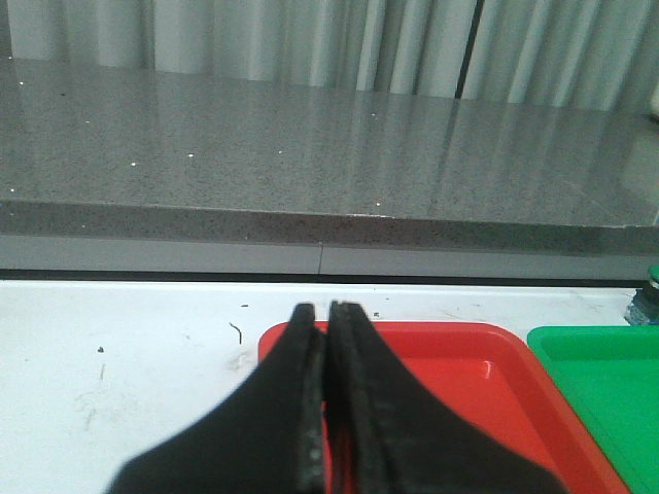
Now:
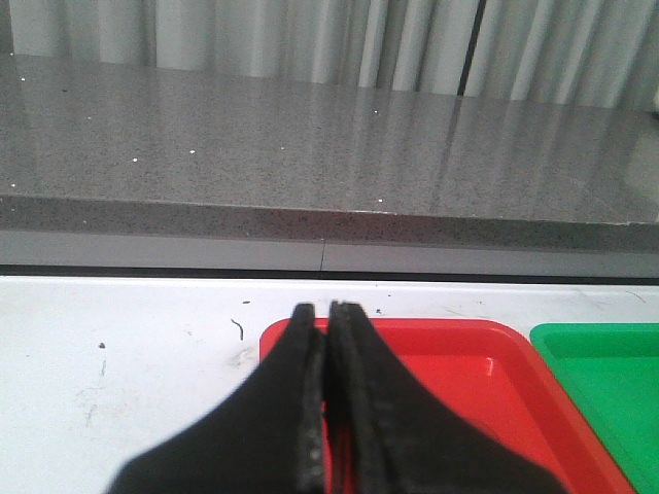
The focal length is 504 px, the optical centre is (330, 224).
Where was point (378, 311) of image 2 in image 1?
[376, 314]
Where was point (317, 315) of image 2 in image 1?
[317, 316]
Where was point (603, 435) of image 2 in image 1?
[600, 438]
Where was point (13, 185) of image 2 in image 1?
[12, 190]
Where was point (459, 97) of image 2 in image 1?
[457, 99]
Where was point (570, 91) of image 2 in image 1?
[567, 93]
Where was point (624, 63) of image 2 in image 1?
[621, 65]
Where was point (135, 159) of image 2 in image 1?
[134, 163]
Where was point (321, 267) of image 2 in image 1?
[319, 270]
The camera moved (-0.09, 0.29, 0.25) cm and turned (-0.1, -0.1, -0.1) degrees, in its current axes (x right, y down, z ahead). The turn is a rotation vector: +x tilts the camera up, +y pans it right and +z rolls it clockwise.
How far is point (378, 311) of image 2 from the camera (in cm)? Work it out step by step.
Match in image 1: (376, 314)
Lens distortion: small
Corrected for the turn = (376, 314) rotated by (0.1, 0.1, 0.1) degrees = (377, 313)
Parallax in y = 313 - 311 = 2 px, too small to triangulate
Depth by eye: about 56.7 cm
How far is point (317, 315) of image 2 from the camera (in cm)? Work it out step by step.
Match in image 1: (317, 316)
Lens distortion: small
Corrected for the turn = (317, 316) rotated by (0.1, 0.1, 0.1) degrees = (318, 315)
Parallax in x = 318 - 317 = 1 px, too small to triangulate
Depth by eye: about 54.8 cm
